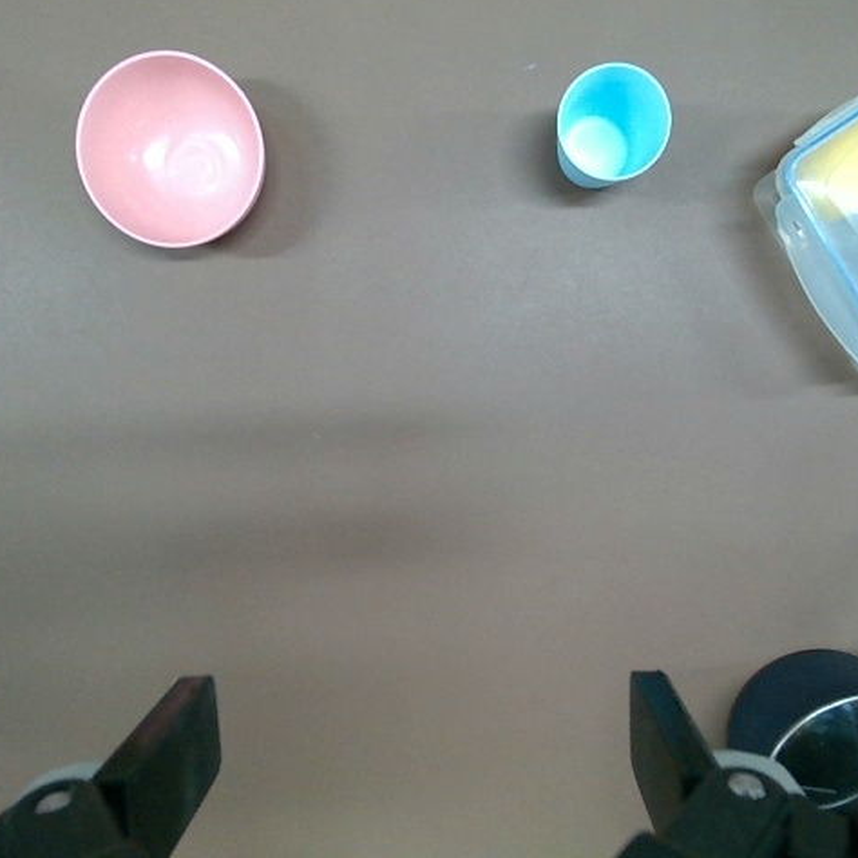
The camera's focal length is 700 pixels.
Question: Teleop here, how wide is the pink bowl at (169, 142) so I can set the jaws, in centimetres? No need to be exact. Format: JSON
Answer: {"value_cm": 13}

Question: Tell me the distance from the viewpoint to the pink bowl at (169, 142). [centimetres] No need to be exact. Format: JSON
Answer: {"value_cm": 53}

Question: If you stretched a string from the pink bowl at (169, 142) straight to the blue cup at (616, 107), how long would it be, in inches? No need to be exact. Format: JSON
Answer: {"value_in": 13}

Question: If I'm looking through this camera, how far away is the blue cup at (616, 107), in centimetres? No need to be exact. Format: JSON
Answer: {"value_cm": 51}

